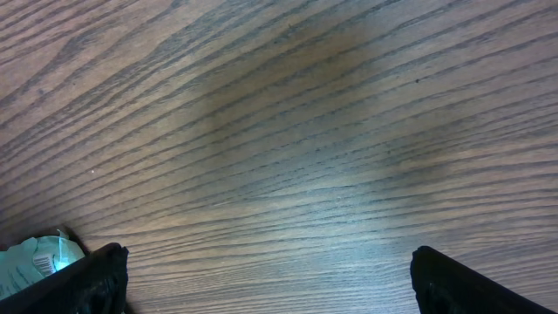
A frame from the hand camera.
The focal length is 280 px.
measured fingertip distance to the barcode at (41, 261): 20.7 cm
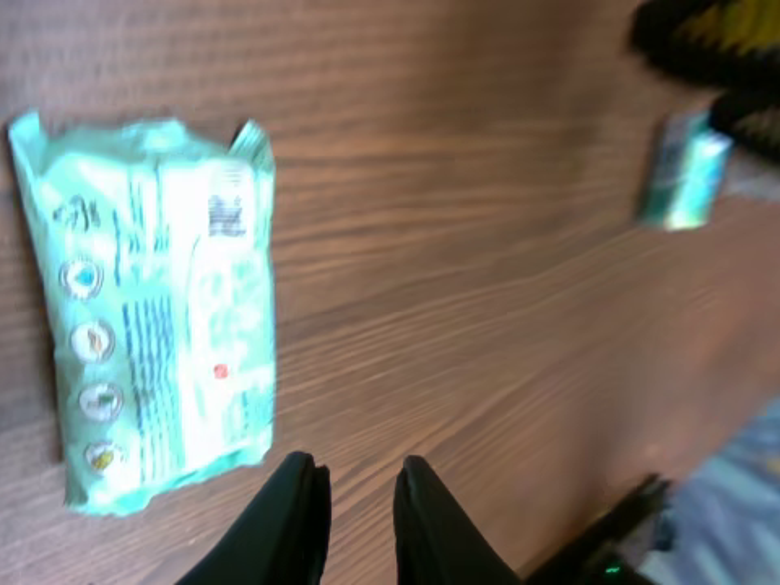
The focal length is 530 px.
measured fingertip distance to the white barcode label at (229, 203): 10.9 cm
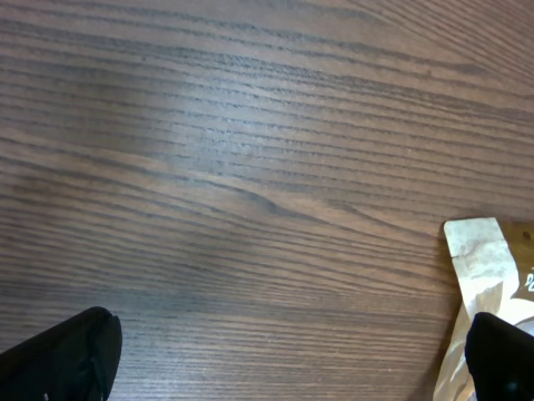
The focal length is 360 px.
measured fingertip distance to the snack bag at (513, 256): 23.1 cm
